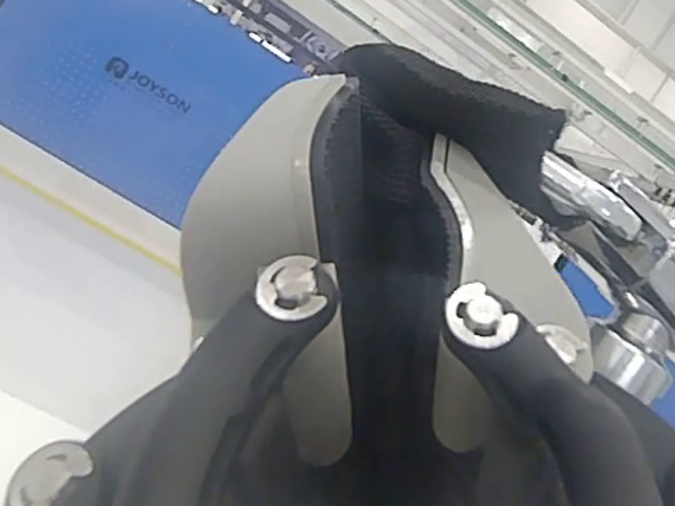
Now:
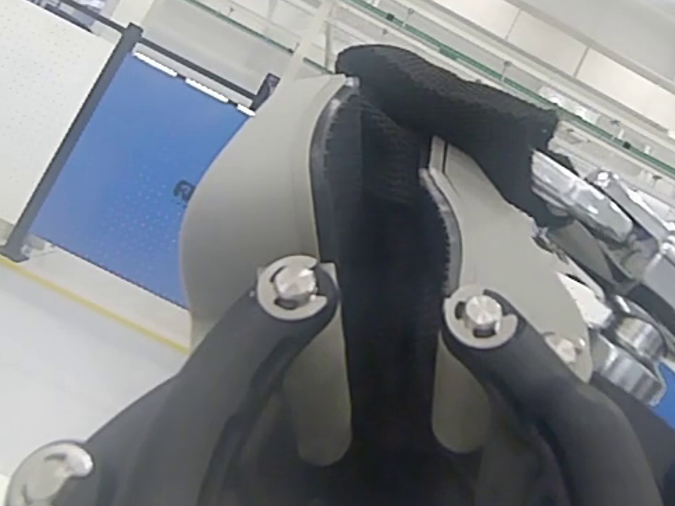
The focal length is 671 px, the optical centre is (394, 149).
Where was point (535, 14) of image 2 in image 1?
out of view
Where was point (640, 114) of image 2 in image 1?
[581, 49]
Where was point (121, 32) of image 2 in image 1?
out of view
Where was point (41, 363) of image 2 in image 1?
out of view
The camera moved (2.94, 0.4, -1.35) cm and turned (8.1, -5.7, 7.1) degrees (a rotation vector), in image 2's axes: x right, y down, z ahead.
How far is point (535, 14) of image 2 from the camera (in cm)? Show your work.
Match in image 1: out of view, so can't triangulate
Depth by eye ≈ 597.1 cm
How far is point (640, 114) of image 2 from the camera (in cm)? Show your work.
Match in image 1: (581, 49)
Lens distortion: small
Corrected for the turn = (581, 49) rotated by (-8.1, 5.7, -7.1) degrees = (644, 116)
Disparity in x = 644 − 640 = 4 px, too small to triangulate
Depth by eye ≈ 622.5 cm
